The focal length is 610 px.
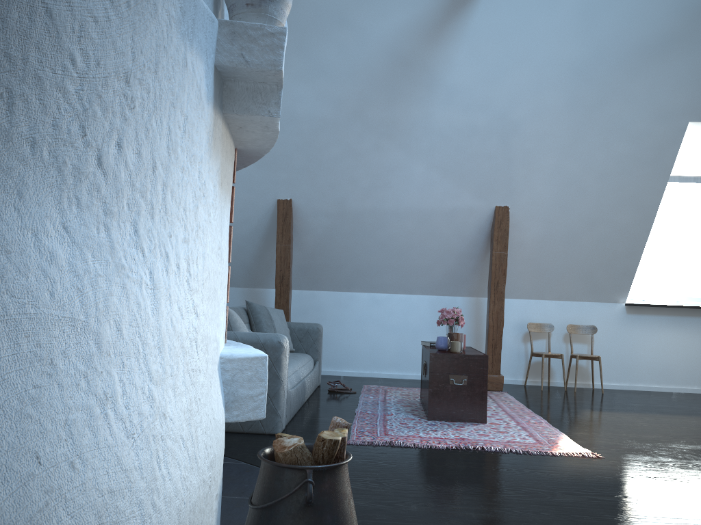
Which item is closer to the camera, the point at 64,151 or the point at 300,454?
the point at 64,151

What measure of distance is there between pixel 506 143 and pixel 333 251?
2.13m

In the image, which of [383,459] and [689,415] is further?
[689,415]

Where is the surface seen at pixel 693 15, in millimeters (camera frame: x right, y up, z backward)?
(2791, 2012, -4935)

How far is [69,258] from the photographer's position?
1065 millimetres

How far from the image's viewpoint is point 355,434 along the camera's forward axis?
381 cm

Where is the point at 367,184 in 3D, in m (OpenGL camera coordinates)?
(0.17, 0.78, -6.09)

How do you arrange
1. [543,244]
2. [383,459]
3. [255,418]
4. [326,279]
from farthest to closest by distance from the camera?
1. [326,279]
2. [543,244]
3. [383,459]
4. [255,418]

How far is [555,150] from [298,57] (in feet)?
8.33

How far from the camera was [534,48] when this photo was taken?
17.0ft

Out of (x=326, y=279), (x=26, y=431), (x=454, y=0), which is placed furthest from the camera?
(x=326, y=279)

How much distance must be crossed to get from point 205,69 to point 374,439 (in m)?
2.68

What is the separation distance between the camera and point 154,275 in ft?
4.24

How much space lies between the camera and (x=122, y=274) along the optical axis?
118 centimetres

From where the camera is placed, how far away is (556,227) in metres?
6.23

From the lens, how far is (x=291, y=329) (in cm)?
591

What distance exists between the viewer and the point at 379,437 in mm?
3761

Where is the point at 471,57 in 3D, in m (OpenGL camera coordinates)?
(1.05, 1.78, -5.26)

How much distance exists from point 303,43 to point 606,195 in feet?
10.7

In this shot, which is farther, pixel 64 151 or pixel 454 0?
pixel 454 0

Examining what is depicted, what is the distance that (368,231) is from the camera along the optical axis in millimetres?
6419

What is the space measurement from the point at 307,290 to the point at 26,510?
6.18m

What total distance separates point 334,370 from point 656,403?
3286 mm
